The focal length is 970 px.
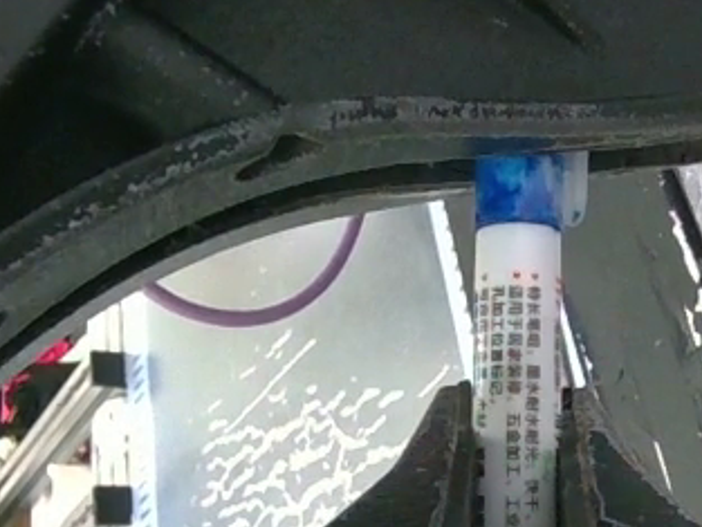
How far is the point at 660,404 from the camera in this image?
32.8 cm

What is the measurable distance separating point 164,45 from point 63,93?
0.011 meters

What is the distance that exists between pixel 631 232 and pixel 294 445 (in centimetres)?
25.3

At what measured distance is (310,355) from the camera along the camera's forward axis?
538 mm

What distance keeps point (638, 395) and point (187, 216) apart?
0.261m

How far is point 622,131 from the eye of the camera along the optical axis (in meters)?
0.120

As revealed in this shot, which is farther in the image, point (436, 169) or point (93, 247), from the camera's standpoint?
point (436, 169)

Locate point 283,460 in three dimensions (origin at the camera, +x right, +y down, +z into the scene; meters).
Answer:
(-0.035, 0.108, 0.544)

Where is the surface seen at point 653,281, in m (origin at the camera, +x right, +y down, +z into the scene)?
(0.110, 0.006, 0.340)

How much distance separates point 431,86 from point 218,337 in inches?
21.34

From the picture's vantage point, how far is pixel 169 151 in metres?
0.096

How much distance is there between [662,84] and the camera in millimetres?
122

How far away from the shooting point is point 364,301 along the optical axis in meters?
0.502

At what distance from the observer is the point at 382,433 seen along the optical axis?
46.7 centimetres

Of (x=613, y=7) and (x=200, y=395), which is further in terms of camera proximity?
(x=200, y=395)

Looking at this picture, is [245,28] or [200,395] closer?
[245,28]

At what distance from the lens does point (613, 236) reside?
14.16 inches

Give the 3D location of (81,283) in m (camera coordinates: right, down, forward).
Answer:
(-0.029, 0.002, 0.116)

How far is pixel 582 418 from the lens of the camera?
12.2cm

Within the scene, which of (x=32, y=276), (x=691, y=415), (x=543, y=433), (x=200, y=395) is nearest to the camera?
(x=32, y=276)

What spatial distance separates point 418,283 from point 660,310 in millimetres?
150

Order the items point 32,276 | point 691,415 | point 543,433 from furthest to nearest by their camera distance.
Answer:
point 691,415, point 543,433, point 32,276

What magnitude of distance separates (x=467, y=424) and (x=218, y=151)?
0.156ft
